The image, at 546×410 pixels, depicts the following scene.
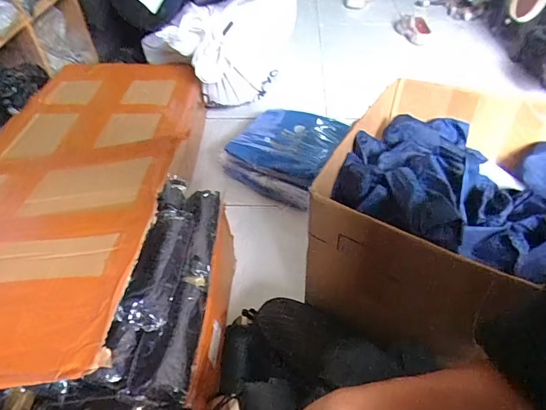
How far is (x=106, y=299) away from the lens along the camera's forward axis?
396 mm

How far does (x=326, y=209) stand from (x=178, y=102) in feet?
2.453

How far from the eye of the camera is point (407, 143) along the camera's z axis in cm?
64.6

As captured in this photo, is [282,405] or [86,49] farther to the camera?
[86,49]

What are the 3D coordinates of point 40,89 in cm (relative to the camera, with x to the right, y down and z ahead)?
(-58.6, -29.1, 97.8)

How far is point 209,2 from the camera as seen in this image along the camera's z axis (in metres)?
1.002

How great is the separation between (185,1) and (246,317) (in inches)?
32.04

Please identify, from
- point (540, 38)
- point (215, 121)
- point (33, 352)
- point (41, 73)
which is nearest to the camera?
point (33, 352)

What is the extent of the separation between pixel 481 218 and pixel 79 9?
125.4 centimetres

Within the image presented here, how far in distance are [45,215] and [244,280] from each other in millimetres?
421

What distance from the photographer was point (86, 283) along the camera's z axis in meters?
0.424

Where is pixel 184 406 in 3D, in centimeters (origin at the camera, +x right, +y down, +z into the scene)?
(-10.4, 23.8, 45.7)

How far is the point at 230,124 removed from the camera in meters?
1.232

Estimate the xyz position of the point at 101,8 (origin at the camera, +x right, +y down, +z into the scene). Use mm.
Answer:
(-499, -571, 1127)

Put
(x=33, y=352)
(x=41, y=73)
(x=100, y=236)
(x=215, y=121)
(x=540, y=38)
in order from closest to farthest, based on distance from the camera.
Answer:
1. (x=33, y=352)
2. (x=100, y=236)
3. (x=41, y=73)
4. (x=215, y=121)
5. (x=540, y=38)

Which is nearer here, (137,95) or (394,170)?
(394,170)

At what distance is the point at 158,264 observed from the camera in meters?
0.529

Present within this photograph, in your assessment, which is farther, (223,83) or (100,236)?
(223,83)

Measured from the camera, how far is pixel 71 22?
1.230m

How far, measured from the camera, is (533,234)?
0.606m

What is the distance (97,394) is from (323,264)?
13.05 inches

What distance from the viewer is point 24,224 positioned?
52.7cm

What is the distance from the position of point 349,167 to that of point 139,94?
0.690 metres
